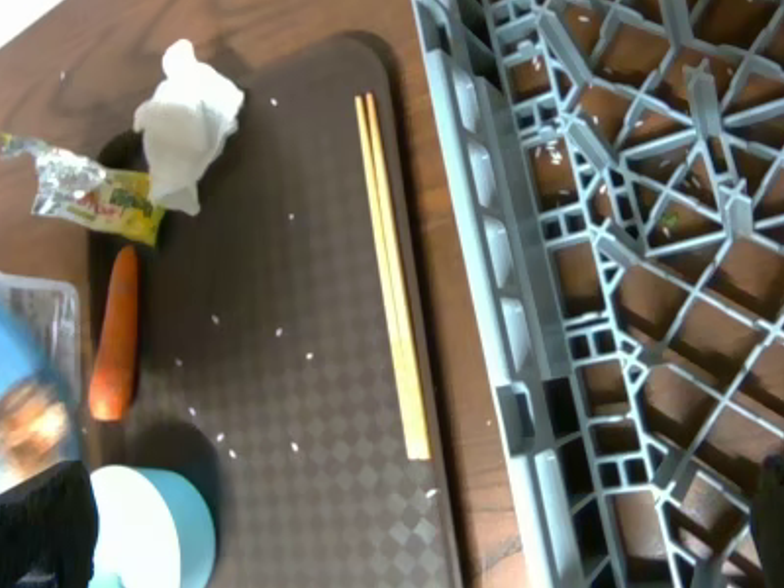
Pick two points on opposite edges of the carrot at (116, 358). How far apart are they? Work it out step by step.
Real span ≈ 12.9 cm
Opposite edges: (105, 419), (136, 256)
Apparent span = √((136 - 105)² + (419 - 256)²) = 166 px
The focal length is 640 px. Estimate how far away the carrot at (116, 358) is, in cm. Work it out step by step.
Distance from the camera = focal length · real span / apparent span = 640 · 12.9 / 166 = 49.7 cm
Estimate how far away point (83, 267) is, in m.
0.552
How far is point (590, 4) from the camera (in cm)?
35.4
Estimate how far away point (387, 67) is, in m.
0.428
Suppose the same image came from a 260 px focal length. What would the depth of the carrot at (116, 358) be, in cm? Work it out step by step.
Distance from the camera = focal length · real span / apparent span = 260 · 12.9 / 166 = 20.2 cm
